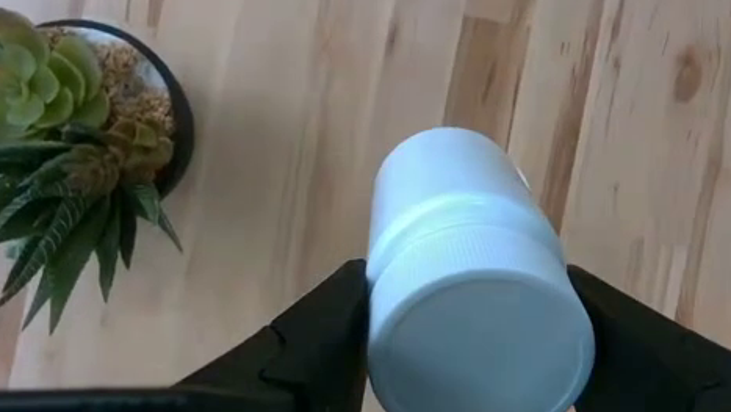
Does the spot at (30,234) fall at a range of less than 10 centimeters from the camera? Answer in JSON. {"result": false}
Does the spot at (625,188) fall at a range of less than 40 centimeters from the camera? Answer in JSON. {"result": true}
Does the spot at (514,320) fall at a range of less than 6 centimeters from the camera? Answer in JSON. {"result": false}
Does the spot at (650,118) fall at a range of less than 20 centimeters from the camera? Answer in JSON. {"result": false}
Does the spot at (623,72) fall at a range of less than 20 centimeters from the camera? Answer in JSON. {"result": false}
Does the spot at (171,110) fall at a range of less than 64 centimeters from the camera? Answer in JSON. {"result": true}
